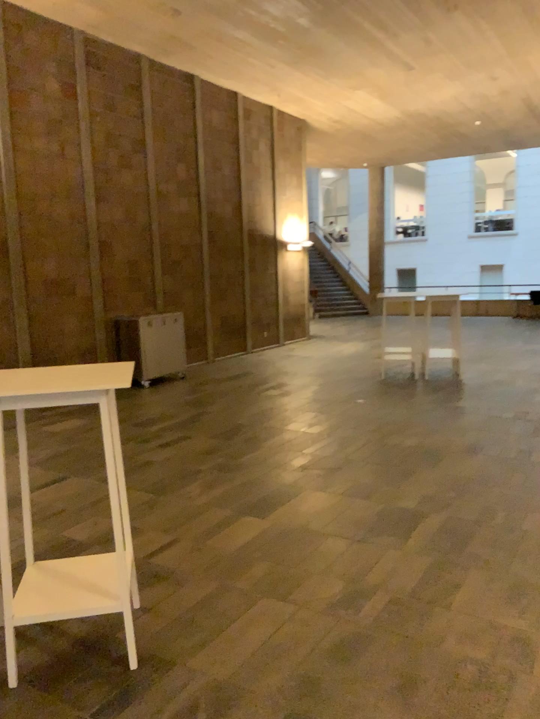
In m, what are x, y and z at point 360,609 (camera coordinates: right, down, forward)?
(0.41, 1.16, 2.77)

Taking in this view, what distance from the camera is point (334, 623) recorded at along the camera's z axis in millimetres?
2660

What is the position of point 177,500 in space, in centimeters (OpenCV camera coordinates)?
(-65, 98, 415)

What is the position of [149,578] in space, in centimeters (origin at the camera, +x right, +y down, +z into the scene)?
(-63, 114, 311)

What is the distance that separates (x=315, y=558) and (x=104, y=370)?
1.63 meters

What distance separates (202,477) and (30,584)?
2112 mm

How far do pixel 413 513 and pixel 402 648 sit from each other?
55.1 inches

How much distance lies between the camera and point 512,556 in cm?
322

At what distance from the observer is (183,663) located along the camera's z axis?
2441mm

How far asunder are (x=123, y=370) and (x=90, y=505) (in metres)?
2.04

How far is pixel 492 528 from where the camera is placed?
3.56 m

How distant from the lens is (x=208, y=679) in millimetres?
2336

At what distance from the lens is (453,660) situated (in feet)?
7.87

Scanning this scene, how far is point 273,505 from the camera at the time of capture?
4012 millimetres

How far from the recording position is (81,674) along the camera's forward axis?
2.39 meters

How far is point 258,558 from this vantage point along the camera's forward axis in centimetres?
328
